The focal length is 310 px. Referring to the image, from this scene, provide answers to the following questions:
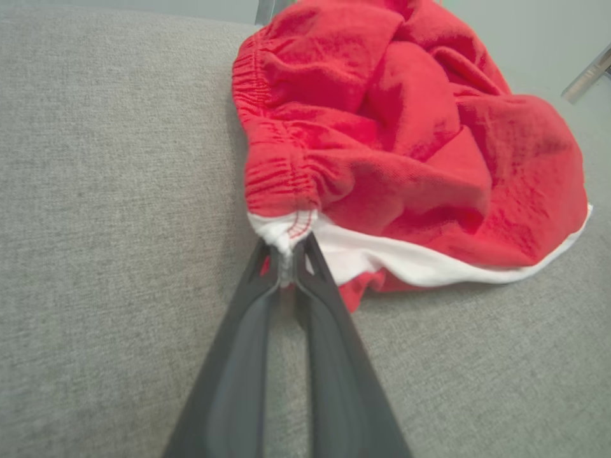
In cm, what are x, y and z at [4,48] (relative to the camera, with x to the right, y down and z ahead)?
(-17.6, -10.6, 15.6)

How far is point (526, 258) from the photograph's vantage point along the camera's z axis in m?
0.18

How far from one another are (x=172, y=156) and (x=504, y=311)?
188 millimetres

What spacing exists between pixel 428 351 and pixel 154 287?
0.383 ft

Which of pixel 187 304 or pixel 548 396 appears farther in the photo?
pixel 548 396

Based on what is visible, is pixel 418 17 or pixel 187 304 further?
pixel 418 17

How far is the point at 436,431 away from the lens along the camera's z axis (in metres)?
0.12

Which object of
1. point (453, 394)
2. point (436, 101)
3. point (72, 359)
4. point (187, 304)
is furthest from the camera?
point (436, 101)

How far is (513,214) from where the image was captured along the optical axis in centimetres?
17.9

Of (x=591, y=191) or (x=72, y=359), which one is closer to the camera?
(x=72, y=359)

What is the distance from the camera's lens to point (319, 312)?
0.07 m

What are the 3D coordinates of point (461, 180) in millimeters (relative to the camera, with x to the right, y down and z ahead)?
(68, -22, 142)

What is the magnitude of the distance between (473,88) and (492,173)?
55 millimetres

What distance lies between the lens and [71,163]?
12.7cm

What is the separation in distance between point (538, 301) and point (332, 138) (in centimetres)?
15.1

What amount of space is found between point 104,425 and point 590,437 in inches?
8.26

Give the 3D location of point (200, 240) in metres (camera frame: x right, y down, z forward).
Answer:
(-0.044, 0.005, 0.128)

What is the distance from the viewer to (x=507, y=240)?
177mm

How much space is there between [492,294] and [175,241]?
0.16 m

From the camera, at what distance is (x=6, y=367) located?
0.08 m

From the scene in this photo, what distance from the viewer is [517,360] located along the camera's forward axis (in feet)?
0.52

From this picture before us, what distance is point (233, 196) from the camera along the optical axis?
14.7cm

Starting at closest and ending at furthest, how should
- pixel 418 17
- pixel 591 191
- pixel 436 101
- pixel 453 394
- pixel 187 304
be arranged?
pixel 187 304 → pixel 453 394 → pixel 436 101 → pixel 418 17 → pixel 591 191
